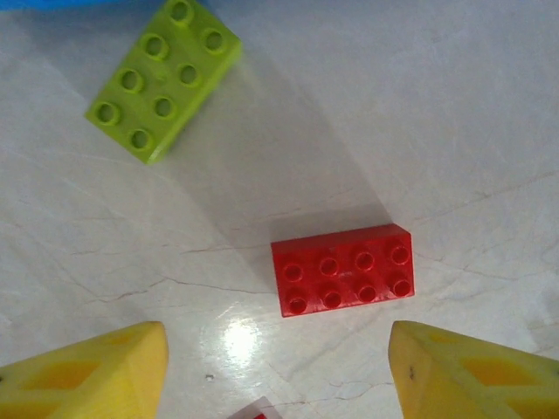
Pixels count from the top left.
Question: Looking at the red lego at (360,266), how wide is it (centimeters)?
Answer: 3.4 cm

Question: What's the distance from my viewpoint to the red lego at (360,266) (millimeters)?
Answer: 153 mm

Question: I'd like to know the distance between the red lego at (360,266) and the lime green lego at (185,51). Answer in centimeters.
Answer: 11.5 cm

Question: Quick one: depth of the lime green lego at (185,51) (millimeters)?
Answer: 133 mm

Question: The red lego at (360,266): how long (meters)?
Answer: 0.061 m

